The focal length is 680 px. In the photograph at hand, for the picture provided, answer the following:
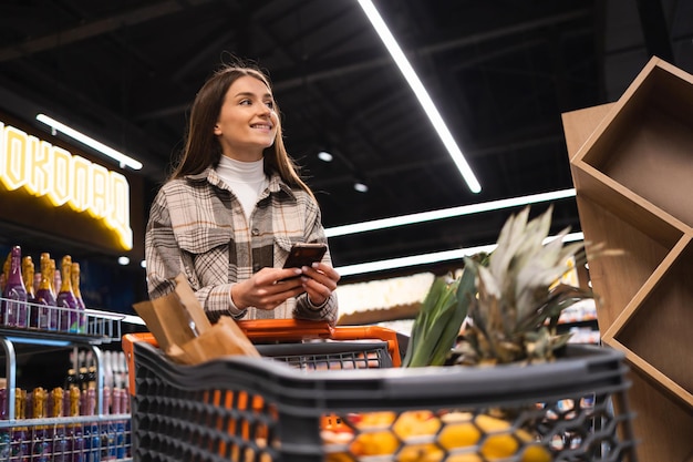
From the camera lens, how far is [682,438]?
2.06m

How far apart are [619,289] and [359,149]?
10512 mm

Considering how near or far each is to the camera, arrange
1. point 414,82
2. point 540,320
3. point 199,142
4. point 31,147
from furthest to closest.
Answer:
point 31,147, point 414,82, point 199,142, point 540,320

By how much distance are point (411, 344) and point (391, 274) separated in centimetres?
897

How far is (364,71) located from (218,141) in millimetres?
8217

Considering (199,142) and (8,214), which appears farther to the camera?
(8,214)

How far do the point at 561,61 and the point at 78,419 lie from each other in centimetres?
773

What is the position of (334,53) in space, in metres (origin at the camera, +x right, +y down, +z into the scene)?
(-0.16, -2.43, 9.38)

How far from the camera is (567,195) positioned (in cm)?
728

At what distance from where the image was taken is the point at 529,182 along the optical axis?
1561 cm

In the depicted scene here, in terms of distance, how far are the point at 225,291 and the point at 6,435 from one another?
6.76 feet

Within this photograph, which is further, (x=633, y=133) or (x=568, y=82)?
(x=568, y=82)

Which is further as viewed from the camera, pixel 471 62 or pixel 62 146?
pixel 471 62

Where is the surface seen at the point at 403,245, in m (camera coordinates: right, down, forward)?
(1.44, 0.36, 17.28)

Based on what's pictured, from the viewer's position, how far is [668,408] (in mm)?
2074

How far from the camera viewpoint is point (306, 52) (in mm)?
9430

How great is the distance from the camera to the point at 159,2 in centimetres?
667

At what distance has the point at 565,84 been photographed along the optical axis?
9.20 metres

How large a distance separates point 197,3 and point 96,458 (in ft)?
15.3

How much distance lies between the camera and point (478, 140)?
11.9 m

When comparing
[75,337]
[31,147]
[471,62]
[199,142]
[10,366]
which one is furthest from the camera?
[471,62]

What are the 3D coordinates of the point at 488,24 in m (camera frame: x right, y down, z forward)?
(1.65, -2.38, 7.91)

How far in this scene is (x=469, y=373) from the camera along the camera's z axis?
0.63m
